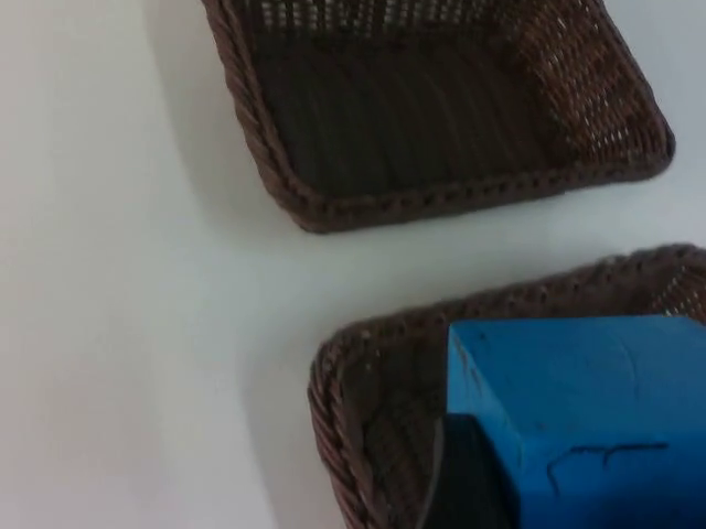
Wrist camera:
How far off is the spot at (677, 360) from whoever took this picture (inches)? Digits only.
4.4
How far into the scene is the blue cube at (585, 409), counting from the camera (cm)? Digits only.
9.7
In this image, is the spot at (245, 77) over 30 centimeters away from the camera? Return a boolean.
true
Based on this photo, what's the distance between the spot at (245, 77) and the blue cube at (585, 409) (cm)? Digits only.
31.6
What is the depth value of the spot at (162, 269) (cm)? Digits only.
38.4
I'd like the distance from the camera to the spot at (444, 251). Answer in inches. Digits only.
17.7
